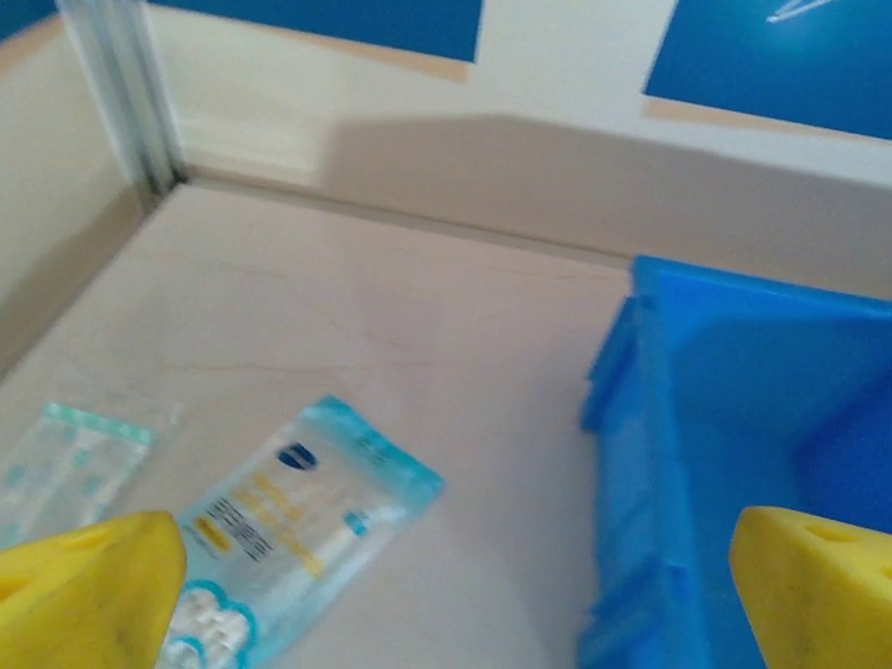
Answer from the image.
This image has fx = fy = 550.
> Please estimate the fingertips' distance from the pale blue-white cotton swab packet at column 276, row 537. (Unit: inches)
8.2 inches
